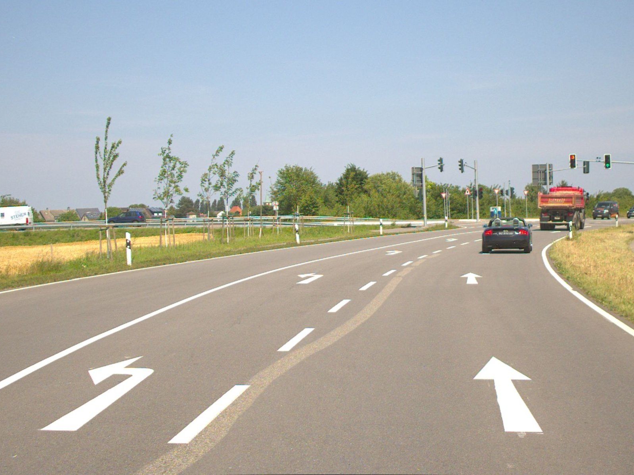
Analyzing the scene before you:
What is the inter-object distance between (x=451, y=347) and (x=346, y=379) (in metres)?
3.07

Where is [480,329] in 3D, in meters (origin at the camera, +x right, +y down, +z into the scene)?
(2.06, 1.16, 17.09)

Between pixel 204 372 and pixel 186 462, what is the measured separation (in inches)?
176

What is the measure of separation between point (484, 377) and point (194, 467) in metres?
4.81

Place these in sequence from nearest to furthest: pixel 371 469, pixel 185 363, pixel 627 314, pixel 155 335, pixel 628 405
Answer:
pixel 371 469 → pixel 628 405 → pixel 185 363 → pixel 155 335 → pixel 627 314

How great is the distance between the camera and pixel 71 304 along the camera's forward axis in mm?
21750

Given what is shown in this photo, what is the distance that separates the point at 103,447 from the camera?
8615mm

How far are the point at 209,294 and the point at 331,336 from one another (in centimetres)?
816

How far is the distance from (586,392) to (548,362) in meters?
2.18

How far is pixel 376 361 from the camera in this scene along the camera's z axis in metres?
13.4

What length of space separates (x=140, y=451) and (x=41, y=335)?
330 inches

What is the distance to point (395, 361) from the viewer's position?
13.4 m

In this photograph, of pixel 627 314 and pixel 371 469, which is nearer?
pixel 371 469

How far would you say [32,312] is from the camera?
19.8 metres

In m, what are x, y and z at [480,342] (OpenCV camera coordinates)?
(1.85, 1.19, 15.41)

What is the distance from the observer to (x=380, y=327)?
17348mm

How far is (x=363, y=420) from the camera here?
31.8 feet

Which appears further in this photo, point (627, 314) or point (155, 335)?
point (627, 314)

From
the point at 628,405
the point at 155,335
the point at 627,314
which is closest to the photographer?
the point at 628,405

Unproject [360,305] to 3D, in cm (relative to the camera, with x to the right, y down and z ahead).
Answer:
(69, 107, 2147)

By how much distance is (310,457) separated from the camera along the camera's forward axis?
27.1 feet

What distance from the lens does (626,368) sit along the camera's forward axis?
12.9 meters

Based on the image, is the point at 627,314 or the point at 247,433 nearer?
the point at 247,433
